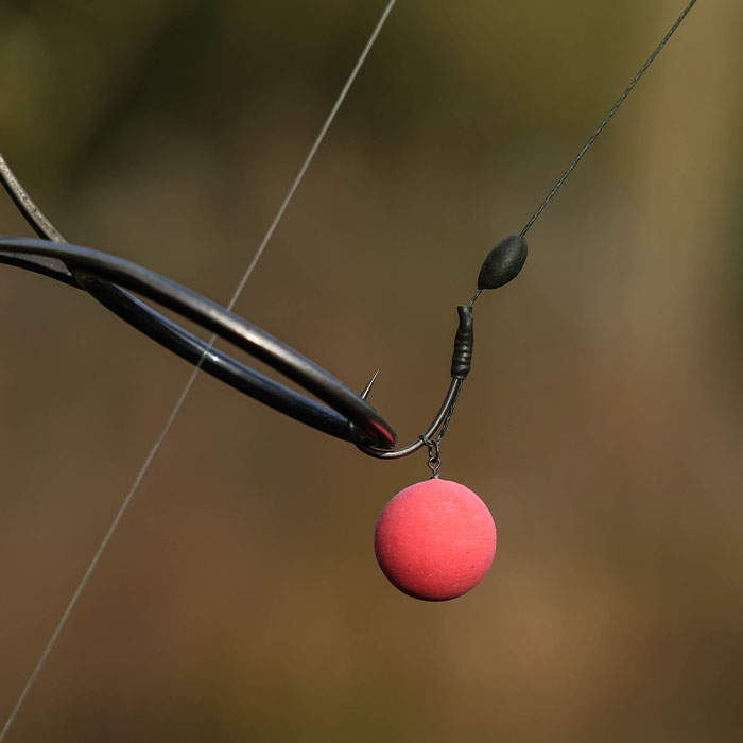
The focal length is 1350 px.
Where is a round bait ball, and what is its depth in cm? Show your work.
Location: (435, 539)
Edge pixels: (383, 572), (486, 507)
Size in pixels = sqrt((486 - 383)^2 + (572 - 507)^2) = 122 px
True size ≈ 1.5 cm
Depth = focal length * true size / size in pixels = 1350 * 1.5 / 122 = 16.6 cm
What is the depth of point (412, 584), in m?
0.167
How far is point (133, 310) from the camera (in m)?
0.168
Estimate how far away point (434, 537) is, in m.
0.164
